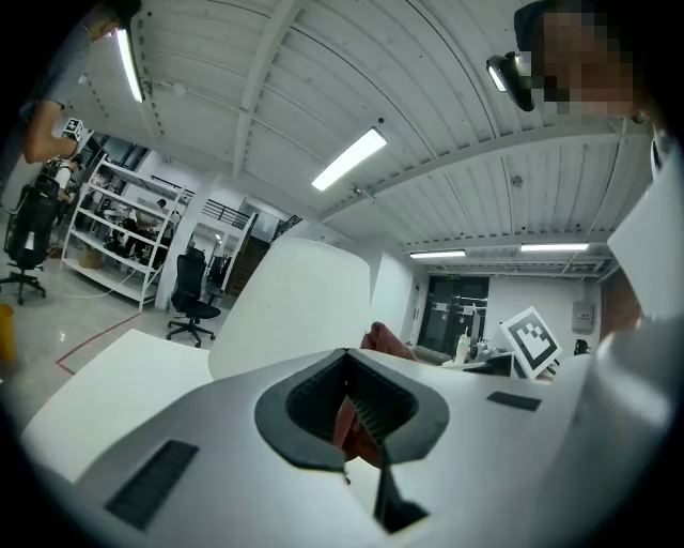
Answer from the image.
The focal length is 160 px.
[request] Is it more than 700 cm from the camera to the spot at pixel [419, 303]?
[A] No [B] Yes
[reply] [A] No
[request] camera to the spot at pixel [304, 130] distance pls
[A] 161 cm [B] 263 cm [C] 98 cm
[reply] [A] 161 cm
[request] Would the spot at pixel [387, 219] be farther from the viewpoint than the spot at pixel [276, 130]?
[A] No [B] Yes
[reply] [B] Yes
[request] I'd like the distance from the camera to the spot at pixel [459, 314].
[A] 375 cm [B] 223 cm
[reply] [A] 375 cm
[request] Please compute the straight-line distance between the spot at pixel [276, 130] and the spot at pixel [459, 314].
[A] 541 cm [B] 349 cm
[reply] [A] 541 cm
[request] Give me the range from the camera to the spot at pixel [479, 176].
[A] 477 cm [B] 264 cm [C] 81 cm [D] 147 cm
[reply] [D] 147 cm
